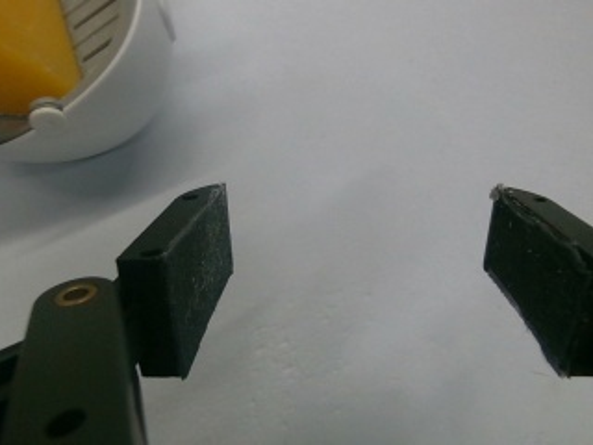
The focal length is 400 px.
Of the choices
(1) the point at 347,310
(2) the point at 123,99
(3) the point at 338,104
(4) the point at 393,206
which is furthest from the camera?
(3) the point at 338,104

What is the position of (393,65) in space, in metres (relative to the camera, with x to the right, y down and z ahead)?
(0.052, -0.084, 0.211)

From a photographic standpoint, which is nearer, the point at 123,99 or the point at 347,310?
the point at 123,99

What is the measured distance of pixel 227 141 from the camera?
183 mm

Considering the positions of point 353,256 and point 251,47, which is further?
point 251,47

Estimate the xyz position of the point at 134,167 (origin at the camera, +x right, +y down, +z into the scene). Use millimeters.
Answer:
(-67, -23, 175)

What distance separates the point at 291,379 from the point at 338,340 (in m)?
0.022

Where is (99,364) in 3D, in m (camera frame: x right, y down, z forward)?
(-0.028, 0.020, 0.060)

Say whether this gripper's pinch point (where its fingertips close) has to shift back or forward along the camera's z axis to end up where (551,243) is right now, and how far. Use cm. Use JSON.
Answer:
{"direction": "back", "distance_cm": 3.1}

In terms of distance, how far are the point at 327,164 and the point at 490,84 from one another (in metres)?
0.109

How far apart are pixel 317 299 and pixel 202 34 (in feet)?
0.481

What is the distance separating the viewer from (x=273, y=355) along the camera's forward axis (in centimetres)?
14.7

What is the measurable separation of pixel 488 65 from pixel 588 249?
182mm

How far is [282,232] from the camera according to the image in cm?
16.7

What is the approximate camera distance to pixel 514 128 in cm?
20.1

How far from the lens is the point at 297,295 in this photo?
15.6 cm

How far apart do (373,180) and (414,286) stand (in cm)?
5.1

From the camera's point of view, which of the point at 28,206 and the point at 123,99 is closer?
the point at 123,99

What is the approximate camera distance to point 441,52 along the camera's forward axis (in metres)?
0.219

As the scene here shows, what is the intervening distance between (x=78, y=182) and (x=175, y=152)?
39 mm

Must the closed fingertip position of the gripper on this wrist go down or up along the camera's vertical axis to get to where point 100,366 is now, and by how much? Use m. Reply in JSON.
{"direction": "down", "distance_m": 0.019}

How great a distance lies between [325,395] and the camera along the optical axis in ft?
0.466

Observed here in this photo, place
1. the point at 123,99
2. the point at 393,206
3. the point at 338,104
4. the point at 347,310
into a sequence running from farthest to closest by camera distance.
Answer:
1. the point at 338,104
2. the point at 393,206
3. the point at 347,310
4. the point at 123,99

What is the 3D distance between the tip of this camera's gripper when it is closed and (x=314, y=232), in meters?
0.059

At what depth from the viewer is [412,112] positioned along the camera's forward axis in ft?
0.653

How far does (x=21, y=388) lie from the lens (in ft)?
0.189

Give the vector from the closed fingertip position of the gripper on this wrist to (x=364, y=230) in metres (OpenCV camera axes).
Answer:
(0.009, 0.002, 0.060)
